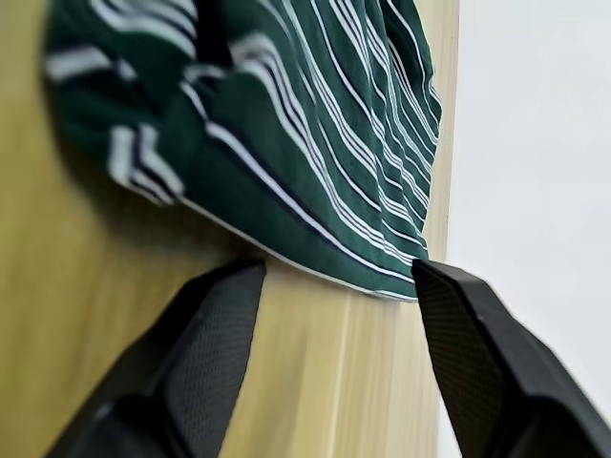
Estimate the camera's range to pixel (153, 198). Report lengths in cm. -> About 8.0 cm from the camera.
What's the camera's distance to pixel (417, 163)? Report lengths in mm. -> Somewhere near 292 mm.
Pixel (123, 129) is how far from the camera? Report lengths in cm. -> About 7.4 cm.
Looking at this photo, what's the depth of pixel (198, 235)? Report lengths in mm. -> Around 90 mm.
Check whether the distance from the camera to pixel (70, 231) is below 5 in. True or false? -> true
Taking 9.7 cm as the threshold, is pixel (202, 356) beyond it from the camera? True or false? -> false
